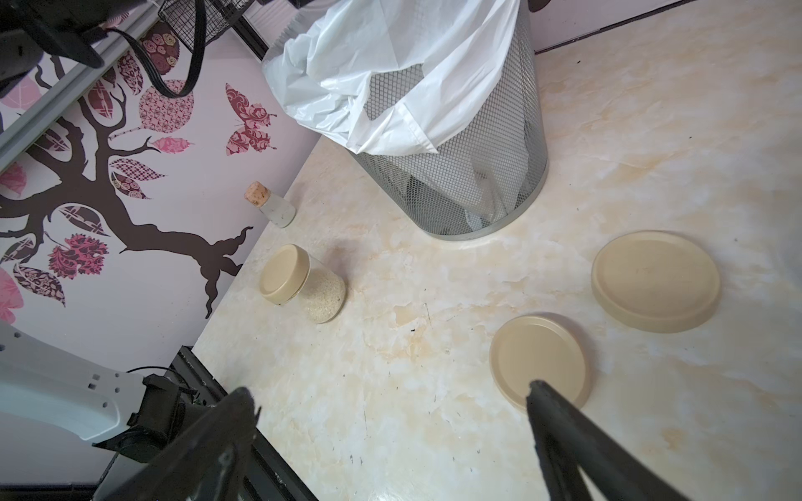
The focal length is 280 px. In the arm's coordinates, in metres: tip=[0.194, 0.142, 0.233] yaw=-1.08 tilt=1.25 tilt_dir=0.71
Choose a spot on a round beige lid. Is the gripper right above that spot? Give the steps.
Round beige lid: pixel (536, 350)
Where the gripper would land: (536, 467)
Offset right in the picture ≈ 0.029 m
Offset up in the picture ≈ 0.081 m
Picture right, in the arm's axes = (cos(yaw), sin(yaw)) = (cos(-1.08), sin(-1.08)) = (0.471, -0.882)
Picture up, in the arm's axes = (-sin(yaw), cos(yaw)) = (0.882, 0.471)
Move = offset right × picture right + offset up × picture up = 0.029 × (0.471, -0.882) + 0.081 × (0.882, 0.471) = (0.085, 0.013) m
Goal = tip + move = (0.194, 0.142) + (0.085, 0.013) = (0.279, 0.155) m
Distance to move = √(0.085² + 0.013²) = 0.086 m
Lined up (within 0.02 m)? 0.086 ≥ 0.02, so no
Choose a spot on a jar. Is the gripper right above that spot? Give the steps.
Jar: pixel (299, 282)
Where the gripper would land: (536, 467)
Offset right in the picture ≈ -0.231 m
Offset up in the picture ≈ 0.191 m
Picture right, in the arm's axes = (cos(yaw), sin(yaw)) = (cos(-1.08), sin(-1.08)) = (0.471, -0.882)
Picture up, in the arm's axes = (-sin(yaw), cos(yaw)) = (0.882, 0.471)
Move = offset right × picture right + offset up × picture up = -0.231 × (0.471, -0.882) + 0.191 × (0.882, 0.471) = (0.060, 0.294) m
Goal = tip + move = (0.194, 0.142) + (0.060, 0.294) = (0.254, 0.436) m
Distance to move = √(0.060² + 0.294²) = 0.300 m
Lined up (within 0.02 m)? 0.300 ≥ 0.02, so no
